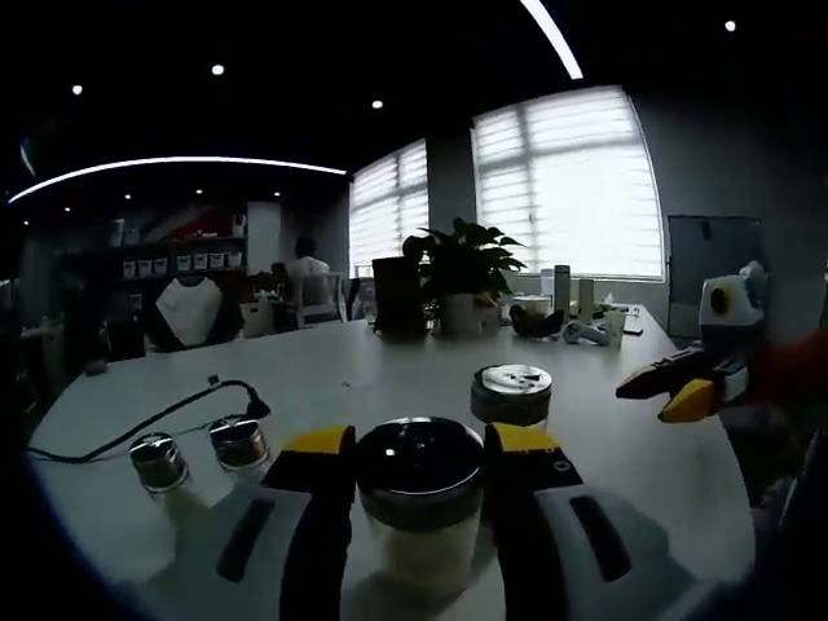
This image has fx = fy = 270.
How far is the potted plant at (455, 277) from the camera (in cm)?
84.1
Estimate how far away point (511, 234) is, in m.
2.409
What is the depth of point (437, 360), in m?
0.600
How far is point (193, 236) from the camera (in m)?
3.304
